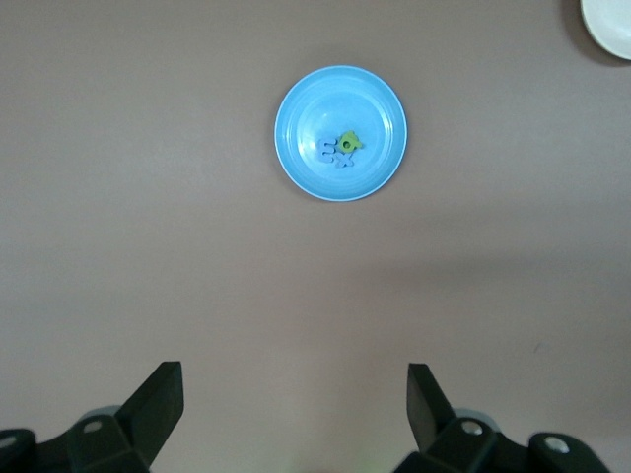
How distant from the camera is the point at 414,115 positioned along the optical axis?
0.593 meters

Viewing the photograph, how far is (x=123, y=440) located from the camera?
9.8 centimetres

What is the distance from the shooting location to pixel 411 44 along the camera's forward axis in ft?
1.892

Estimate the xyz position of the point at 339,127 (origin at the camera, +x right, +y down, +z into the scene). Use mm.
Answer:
(33, -175, 591)

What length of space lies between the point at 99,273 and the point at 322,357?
406mm

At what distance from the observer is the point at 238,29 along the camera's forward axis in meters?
0.578

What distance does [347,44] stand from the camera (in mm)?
579

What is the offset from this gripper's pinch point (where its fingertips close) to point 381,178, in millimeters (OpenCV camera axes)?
(106, -158, 424)

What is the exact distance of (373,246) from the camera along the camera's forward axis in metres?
0.626

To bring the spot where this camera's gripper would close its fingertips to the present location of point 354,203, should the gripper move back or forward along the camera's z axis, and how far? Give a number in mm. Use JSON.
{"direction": "forward", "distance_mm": 451}

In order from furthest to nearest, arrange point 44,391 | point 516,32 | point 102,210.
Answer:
point 44,391, point 102,210, point 516,32

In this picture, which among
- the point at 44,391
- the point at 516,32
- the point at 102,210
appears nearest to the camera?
the point at 516,32

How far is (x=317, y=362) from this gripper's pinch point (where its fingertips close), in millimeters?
517

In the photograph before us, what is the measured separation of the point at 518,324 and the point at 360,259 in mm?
291

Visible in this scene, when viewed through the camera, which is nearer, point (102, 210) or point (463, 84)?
point (463, 84)

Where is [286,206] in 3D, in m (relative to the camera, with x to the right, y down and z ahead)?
(-0.052, -0.055, 0.619)

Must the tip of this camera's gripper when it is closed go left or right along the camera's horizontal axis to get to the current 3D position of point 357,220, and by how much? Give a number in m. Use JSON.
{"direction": "right", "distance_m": 0.073}

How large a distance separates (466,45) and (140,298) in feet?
2.176

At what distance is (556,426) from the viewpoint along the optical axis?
0.670 meters

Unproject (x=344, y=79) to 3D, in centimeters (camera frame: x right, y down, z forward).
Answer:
(3.9, -24.2, 57.0)

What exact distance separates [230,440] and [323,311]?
11.77 inches

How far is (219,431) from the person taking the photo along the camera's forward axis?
2.246ft

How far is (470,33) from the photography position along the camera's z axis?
573 millimetres

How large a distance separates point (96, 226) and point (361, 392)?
532 millimetres

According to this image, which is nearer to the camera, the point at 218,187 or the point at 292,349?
the point at 218,187

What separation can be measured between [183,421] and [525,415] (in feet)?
1.997
